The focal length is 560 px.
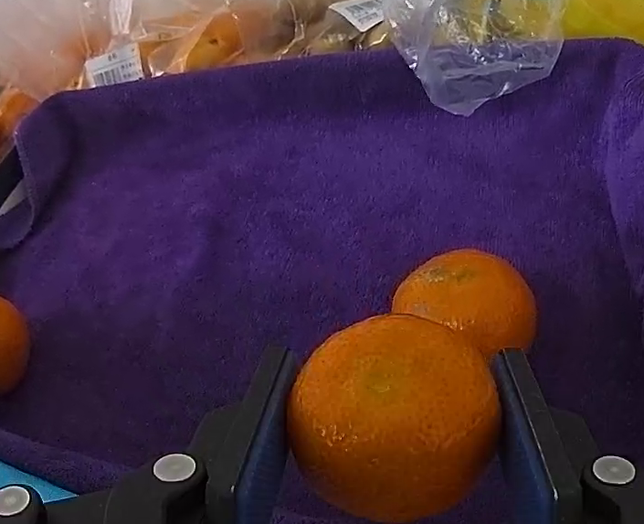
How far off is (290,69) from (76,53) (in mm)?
155

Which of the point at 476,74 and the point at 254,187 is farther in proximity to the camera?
the point at 254,187

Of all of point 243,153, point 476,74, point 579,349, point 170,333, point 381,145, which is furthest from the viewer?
point 243,153

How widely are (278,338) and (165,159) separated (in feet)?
0.467

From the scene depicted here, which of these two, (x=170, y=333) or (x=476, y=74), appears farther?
(x=170, y=333)

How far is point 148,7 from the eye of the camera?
270mm

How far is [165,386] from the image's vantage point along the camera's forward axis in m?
0.194

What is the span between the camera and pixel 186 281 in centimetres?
22.6

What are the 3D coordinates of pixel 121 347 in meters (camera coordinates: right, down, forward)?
(-0.080, 0.034, 0.212)

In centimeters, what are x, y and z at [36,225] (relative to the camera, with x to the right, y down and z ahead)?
(-15.7, -1.7, 28.0)

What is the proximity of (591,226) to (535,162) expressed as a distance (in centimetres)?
4.3

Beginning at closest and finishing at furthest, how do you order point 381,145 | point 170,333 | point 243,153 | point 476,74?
1. point 476,74
2. point 170,333
3. point 381,145
4. point 243,153

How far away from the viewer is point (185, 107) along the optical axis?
11.35 inches

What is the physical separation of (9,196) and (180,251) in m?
0.132

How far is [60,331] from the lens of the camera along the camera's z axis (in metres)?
0.226

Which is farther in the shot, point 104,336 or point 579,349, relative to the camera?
point 104,336

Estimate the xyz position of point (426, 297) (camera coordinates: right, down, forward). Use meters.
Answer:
(0.029, 0.010, 0.155)

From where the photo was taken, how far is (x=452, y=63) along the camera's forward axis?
18.3 cm

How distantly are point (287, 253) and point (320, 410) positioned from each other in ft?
0.423

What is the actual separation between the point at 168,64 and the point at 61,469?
22.8cm

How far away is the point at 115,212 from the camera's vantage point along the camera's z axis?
0.890ft

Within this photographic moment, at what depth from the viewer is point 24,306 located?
24.3 cm

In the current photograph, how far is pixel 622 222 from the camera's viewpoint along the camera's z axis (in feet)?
0.572
